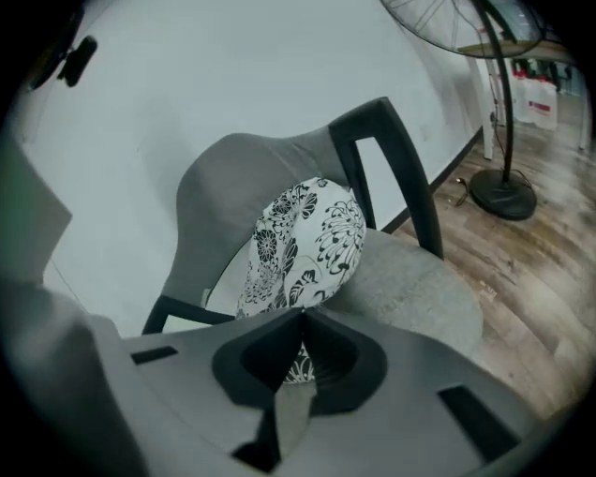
Guess how far the spot at (213,156) is from the lens. Use millimetres. Leave out the unit. Answer: 329
Tell me the distance from the viewpoint to the spot at (275,110). Use millimetres. Leave out the unit. Answer: 320
Calculate the distance from the spot at (218,206) to the spot at (216,170). Use millimetres. Leave out the unit. Answer: 102
Depth estimate for the spot at (203,170), please. Use millimetres. Leave out the unit. Answer: 332
how far away is the spot at (218,206) from the camera in this shot
Use millimetres. Leave out the unit. Answer: 363
Depth reading at the spot at (300,114) (millimetres)? Leave out the unit. Answer: 338
Estimate, in the real 3D scene, the distance from the spot at (239,161) to the spot at (275,110). Use millimetres. Leave out the unit. Answer: 186
Please report the distance between the lens and the spot at (239,161). Use millimetres. Leave out the unit. Answer: 340
